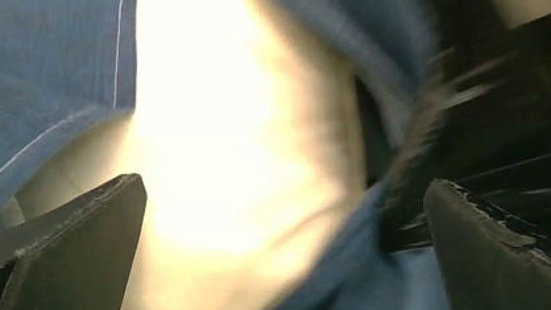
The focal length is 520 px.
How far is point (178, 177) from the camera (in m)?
0.177
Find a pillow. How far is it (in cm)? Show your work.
Pixel: (241, 137)
Edges: (91, 130), (332, 236)
Size in pixels = sqrt((332 - 91)^2 + (236 - 130)^2) = 263 px
Actual size ≈ 9.4 cm
Distance = focal length * actual size / size in pixels = 520 * 9.4 / 263 = 18.6 cm
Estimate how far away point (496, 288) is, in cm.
10.4
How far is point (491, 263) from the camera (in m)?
0.106
